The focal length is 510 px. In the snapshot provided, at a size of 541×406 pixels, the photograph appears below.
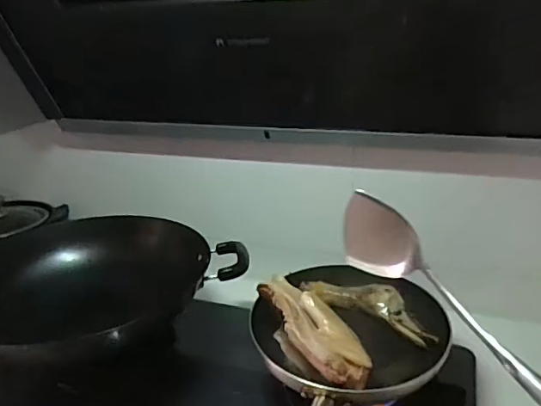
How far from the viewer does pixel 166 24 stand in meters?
0.91

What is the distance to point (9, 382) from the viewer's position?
2.562ft

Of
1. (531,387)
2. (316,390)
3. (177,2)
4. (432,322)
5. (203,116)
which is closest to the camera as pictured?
(531,387)

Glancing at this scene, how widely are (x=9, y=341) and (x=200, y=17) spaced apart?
0.64 metres

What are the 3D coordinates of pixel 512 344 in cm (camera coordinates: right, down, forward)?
(40.3, 23.6, 84.6)

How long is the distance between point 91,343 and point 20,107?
22.46 inches

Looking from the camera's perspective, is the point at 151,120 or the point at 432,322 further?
the point at 151,120

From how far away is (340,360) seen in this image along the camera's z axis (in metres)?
0.61

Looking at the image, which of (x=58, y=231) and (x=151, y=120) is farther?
(x=151, y=120)

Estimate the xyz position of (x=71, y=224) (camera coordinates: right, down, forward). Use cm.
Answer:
(-34.4, 3.6, 87.7)

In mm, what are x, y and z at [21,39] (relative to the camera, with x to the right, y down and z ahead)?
(-428, -280, 872)

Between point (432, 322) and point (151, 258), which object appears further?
point (151, 258)

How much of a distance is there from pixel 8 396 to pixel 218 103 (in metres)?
0.62

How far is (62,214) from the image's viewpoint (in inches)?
44.56

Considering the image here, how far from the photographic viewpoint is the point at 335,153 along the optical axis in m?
0.91

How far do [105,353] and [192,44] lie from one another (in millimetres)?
570

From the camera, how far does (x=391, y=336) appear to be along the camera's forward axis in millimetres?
732

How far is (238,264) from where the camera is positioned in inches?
31.19

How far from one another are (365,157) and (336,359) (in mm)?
393

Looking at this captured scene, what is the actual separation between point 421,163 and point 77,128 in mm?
688

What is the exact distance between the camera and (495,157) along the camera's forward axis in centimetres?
81.3

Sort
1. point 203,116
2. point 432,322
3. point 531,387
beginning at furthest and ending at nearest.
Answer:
point 203,116 > point 432,322 > point 531,387

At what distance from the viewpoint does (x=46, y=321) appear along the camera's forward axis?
834mm
